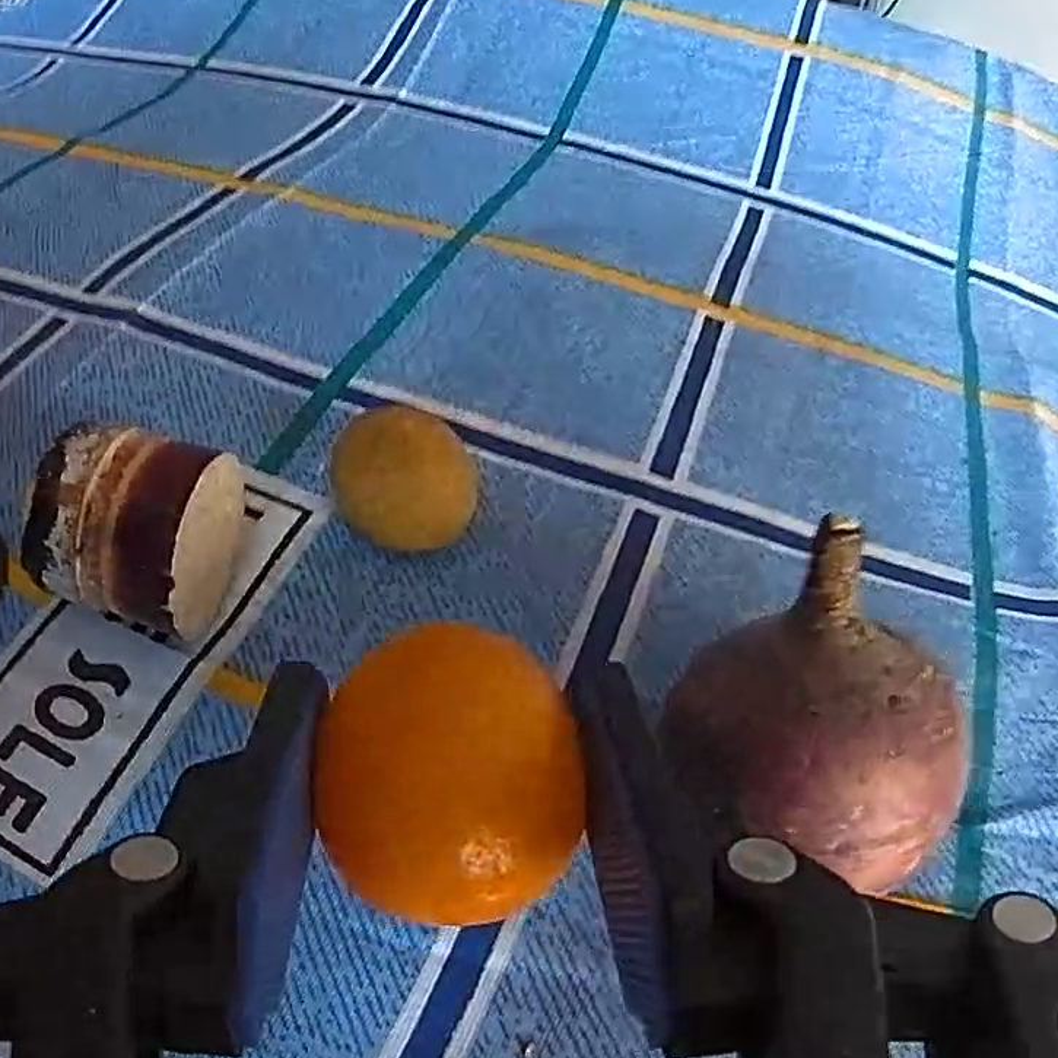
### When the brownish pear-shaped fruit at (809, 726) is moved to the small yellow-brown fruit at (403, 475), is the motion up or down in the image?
Up.

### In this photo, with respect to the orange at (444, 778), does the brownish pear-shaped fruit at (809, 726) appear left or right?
Right.

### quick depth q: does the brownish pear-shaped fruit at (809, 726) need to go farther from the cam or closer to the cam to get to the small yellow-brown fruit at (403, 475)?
Farther.

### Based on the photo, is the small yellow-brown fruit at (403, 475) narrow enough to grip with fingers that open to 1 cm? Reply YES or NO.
NO.

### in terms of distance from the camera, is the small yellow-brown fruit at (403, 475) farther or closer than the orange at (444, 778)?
Farther.

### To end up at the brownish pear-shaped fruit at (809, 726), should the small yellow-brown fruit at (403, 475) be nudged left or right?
Right.

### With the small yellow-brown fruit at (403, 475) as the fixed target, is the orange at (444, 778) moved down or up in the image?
Up.

